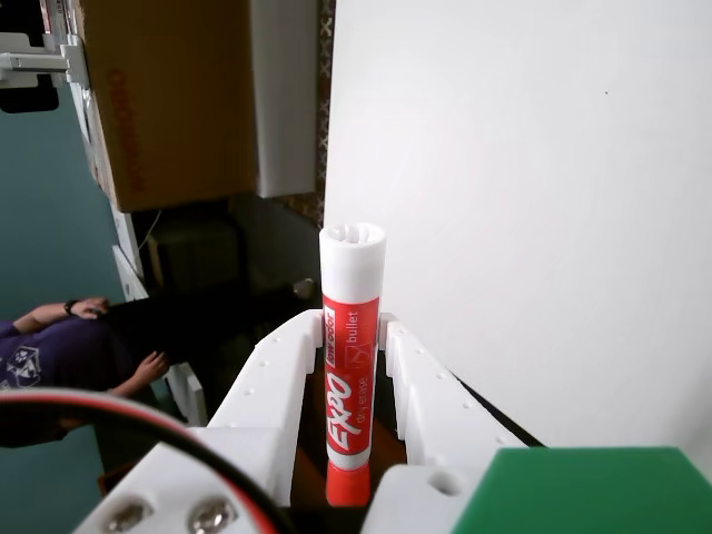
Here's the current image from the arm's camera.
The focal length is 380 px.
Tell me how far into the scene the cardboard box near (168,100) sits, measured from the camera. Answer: 613 millimetres
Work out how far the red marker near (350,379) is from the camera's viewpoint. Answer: 150 millimetres
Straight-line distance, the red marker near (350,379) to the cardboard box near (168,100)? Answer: 632 millimetres
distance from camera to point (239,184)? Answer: 754 millimetres
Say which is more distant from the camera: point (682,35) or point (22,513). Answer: point (22,513)
